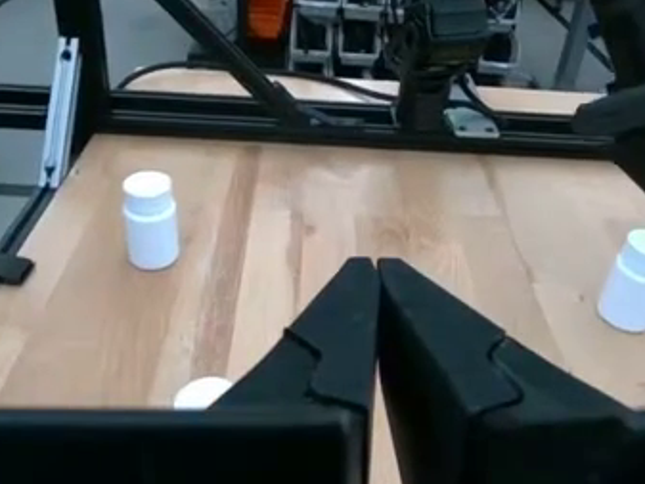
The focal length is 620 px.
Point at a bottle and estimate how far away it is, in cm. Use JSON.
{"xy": [152, 232], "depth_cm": 47.0}
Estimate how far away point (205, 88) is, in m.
0.737
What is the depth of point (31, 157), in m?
2.119
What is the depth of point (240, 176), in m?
0.610
